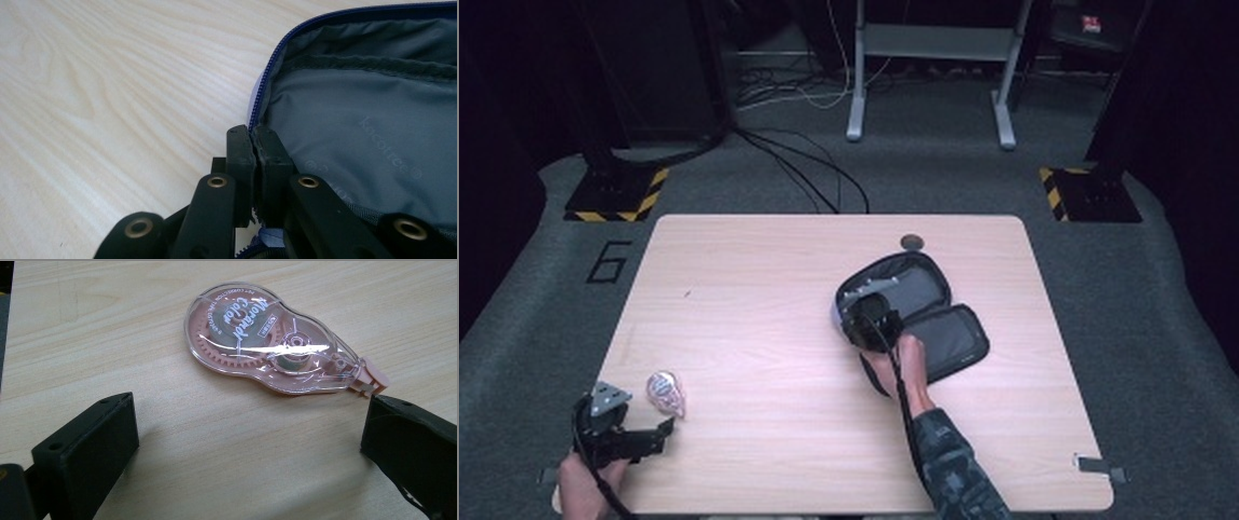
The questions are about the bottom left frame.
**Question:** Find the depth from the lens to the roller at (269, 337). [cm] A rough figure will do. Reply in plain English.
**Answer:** The camera sees the roller at (269, 337) at a depth of 11 cm.

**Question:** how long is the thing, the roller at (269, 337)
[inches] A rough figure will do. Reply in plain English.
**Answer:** In the real world, the longest dimension of the roller at (269, 337) is about 4 in.

